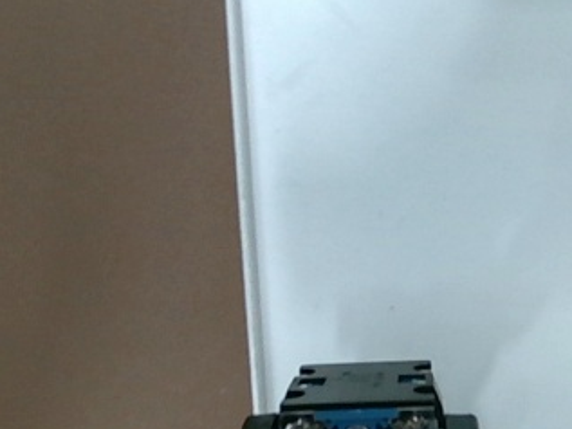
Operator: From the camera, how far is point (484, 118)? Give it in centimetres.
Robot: 20 cm, roughly.
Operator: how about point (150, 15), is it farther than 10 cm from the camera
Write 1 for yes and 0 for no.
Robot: 1
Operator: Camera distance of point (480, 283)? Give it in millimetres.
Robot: It's 205 mm away.
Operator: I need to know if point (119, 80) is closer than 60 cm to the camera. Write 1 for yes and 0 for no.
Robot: 1
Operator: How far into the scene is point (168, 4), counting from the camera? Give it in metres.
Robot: Looks like 0.28 m.
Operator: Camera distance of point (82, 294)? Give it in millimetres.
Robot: It's roughly 298 mm from the lens.
